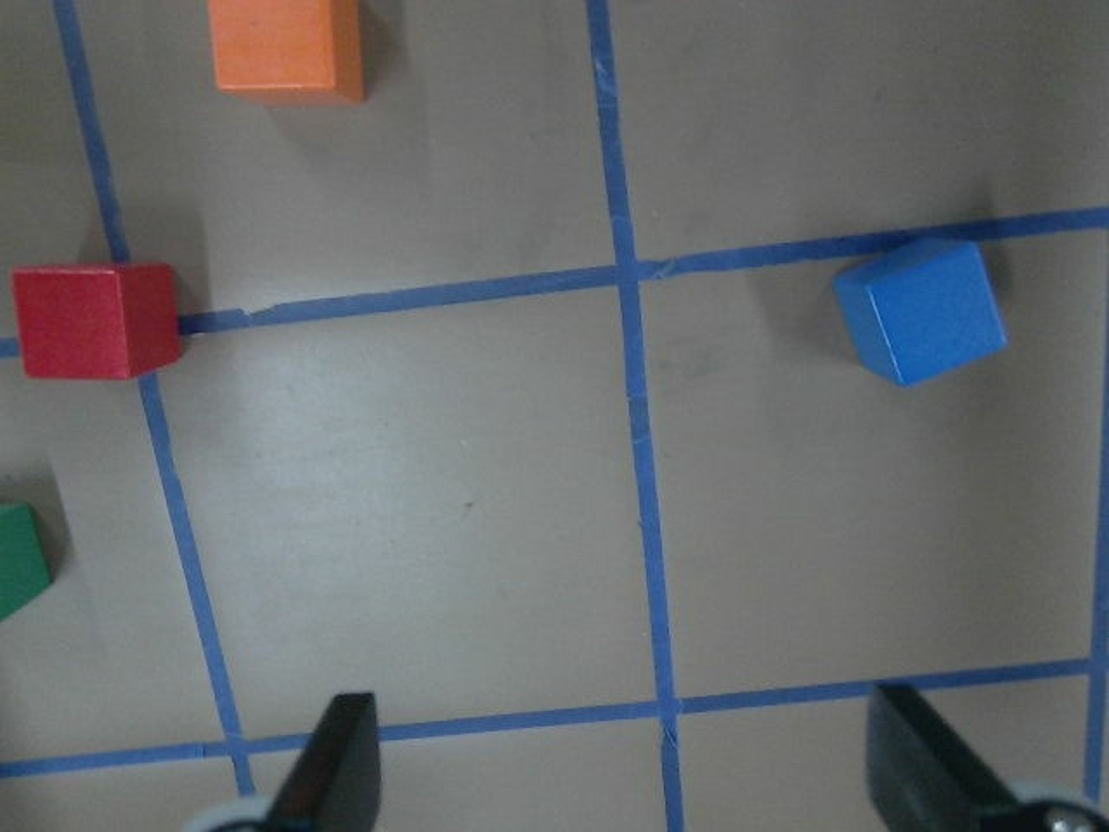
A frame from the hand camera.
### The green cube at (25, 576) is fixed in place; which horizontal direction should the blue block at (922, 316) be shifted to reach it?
left

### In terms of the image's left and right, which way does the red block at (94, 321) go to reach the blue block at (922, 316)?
right

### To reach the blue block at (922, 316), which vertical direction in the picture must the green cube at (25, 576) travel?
up

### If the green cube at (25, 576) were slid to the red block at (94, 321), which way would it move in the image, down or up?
up

